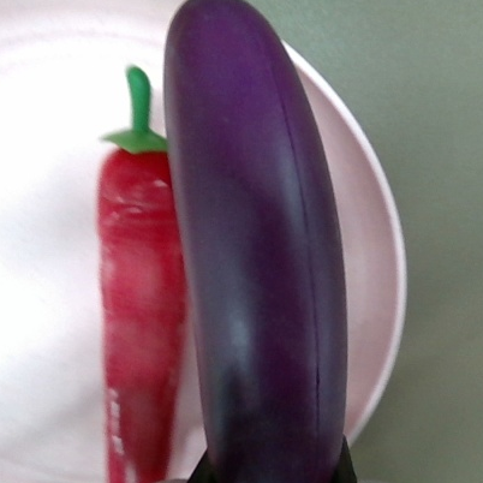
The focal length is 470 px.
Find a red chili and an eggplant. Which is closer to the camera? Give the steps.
Red chili: at (142, 266), depth ~ 14.8 cm
Eggplant: at (249, 165), depth ~ 8.5 cm
Compare the depths: 8.5 < 14.8
Closer to the camera: eggplant
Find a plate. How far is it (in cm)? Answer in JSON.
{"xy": [22, 69], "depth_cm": 13.4}
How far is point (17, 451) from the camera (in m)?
0.16
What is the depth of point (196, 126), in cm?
8.7
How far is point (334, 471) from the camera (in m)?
0.13
